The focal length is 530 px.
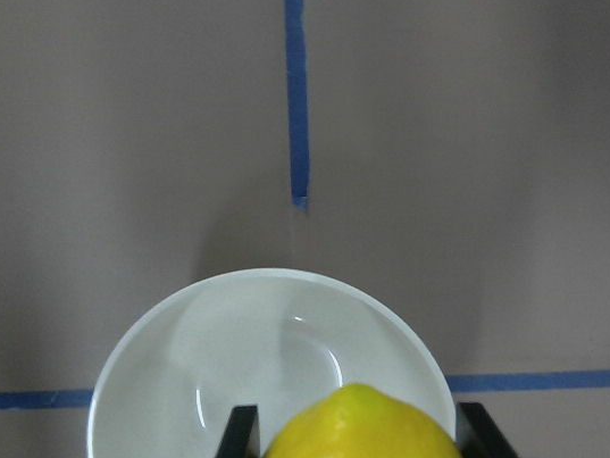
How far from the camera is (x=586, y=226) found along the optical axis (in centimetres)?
27.1

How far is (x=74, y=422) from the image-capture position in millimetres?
290

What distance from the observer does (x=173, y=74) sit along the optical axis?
268 mm

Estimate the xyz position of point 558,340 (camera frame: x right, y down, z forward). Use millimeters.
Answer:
(135, 59, 278)

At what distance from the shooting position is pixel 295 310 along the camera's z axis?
0.903 ft

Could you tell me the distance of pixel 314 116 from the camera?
26.8 cm

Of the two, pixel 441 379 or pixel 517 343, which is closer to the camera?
pixel 441 379

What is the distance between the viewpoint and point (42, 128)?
0.27 metres

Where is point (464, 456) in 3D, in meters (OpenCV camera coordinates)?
(0.044, 0.063, 0.143)

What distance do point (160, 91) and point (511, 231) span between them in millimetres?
193

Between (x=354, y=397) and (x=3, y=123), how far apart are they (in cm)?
23.4

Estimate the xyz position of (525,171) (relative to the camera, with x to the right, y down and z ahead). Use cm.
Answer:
(11.3, -3.0, 26.9)

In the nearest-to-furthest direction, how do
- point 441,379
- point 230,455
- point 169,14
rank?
1. point 230,455
2. point 441,379
3. point 169,14

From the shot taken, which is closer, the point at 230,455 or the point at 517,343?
the point at 230,455

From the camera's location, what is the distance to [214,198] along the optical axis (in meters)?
0.27

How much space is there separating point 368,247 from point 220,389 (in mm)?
109

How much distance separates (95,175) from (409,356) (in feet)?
0.60

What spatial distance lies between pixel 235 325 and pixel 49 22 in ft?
0.58

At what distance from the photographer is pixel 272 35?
264 millimetres

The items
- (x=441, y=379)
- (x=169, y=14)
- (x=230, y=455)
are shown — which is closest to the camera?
(x=230, y=455)

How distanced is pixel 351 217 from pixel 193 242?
0.08 meters

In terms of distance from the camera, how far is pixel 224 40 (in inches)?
10.44

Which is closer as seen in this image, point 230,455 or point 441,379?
point 230,455
